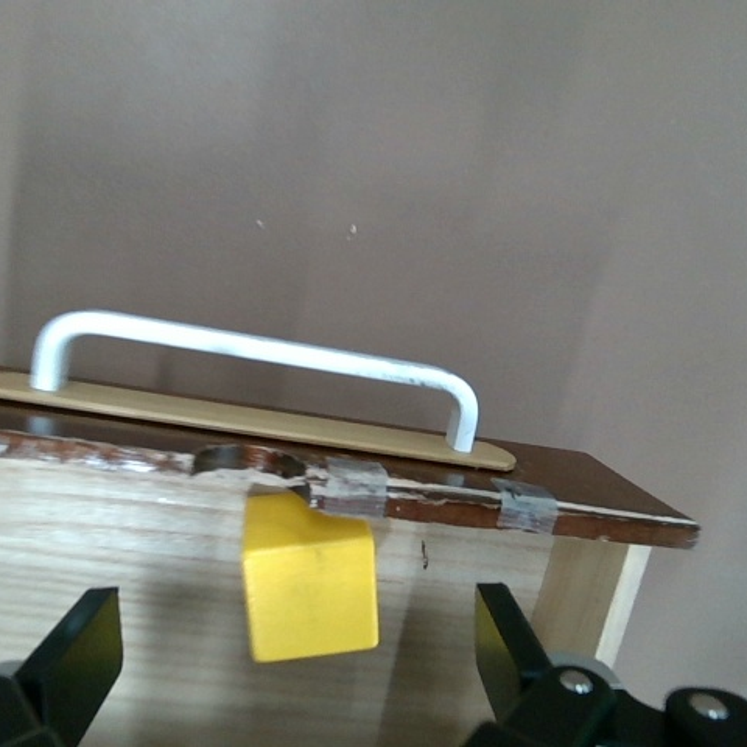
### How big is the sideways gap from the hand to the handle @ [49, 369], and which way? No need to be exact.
Approximately 9 cm left.

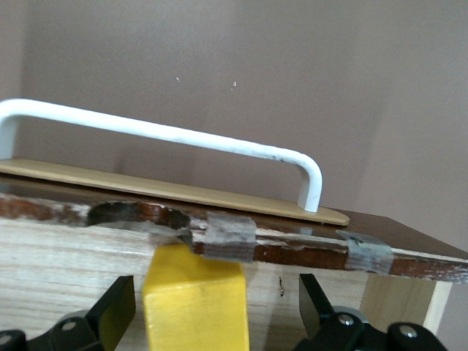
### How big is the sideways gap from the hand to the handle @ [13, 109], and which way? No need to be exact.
Approximately 9 cm left.

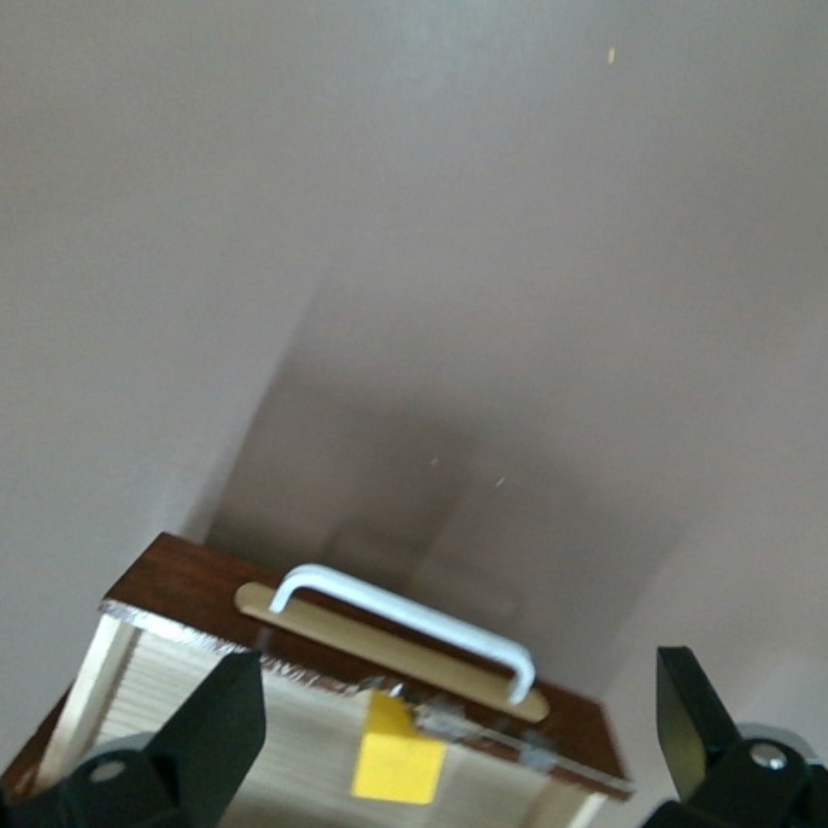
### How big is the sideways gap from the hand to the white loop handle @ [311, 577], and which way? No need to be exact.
Approximately 10 cm left.

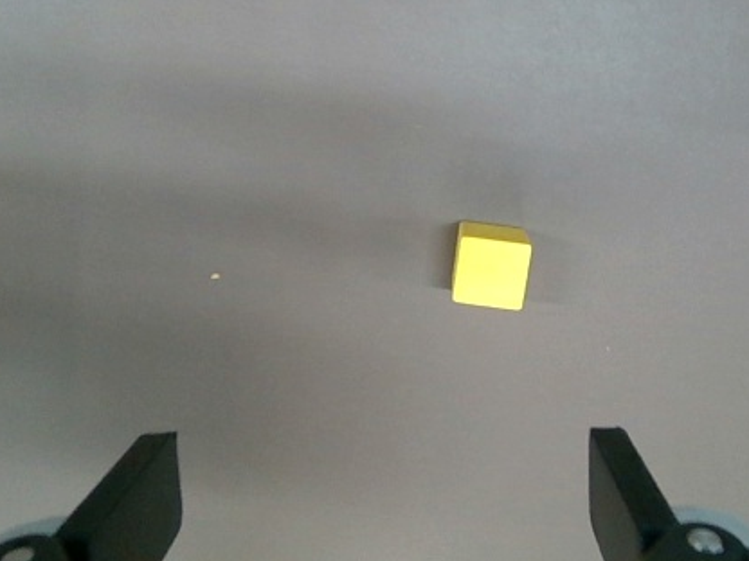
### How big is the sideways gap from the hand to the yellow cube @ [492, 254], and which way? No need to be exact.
Approximately 6 cm right.

